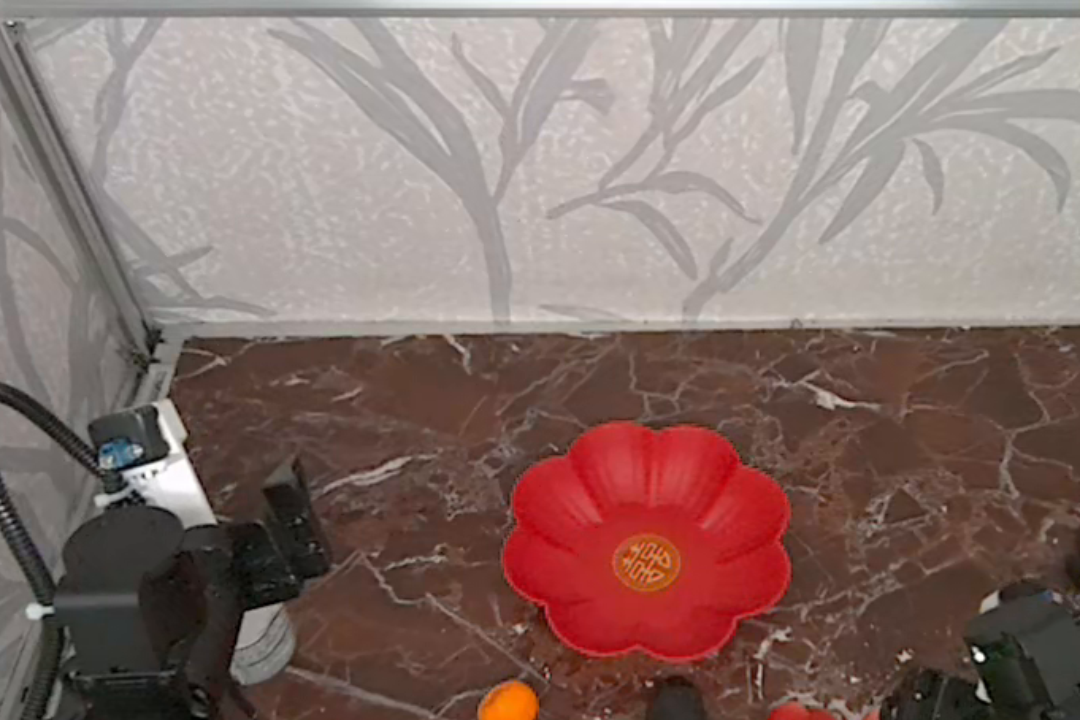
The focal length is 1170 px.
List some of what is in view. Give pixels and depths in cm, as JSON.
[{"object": "dark fake avocado", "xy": [676, 712], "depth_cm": 92.6}]
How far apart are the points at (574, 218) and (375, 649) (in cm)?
46.8
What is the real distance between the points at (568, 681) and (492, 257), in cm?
46.4
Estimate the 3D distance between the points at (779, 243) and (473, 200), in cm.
31.4
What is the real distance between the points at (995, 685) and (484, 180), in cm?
69.2
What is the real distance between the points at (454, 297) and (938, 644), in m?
0.61
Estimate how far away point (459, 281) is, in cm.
123.6
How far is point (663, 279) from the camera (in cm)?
123.7
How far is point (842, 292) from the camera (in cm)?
124.8
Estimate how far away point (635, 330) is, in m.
1.26
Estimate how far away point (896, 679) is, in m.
0.98
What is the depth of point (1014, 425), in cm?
116.5
